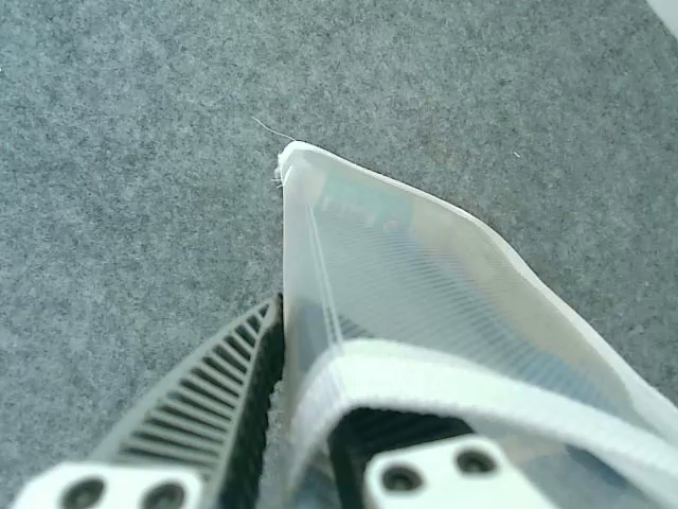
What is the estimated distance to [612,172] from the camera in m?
0.331

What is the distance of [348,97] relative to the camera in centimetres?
28.8

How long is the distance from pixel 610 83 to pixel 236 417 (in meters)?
0.357

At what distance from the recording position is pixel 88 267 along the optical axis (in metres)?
0.252

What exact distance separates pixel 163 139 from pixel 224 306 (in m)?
0.098

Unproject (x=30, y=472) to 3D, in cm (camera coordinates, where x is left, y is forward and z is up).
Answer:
(15.5, 24.0, -10.8)

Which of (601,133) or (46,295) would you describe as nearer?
(46,295)

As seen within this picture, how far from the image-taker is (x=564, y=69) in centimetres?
32.7

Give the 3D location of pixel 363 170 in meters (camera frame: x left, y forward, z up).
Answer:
(-0.015, 0.288, 0.053)

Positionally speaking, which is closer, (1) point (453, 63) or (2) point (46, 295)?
(2) point (46, 295)

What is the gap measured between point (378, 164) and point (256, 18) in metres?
0.110

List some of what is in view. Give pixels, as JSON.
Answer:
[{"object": "pouch", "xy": [424, 276]}]

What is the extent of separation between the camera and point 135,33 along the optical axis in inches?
10.36

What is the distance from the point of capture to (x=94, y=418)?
0.248 m

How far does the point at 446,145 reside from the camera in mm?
301

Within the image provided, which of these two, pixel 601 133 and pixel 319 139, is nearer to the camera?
pixel 319 139

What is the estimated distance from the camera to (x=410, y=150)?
0.296 metres

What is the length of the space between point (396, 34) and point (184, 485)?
11.45 inches
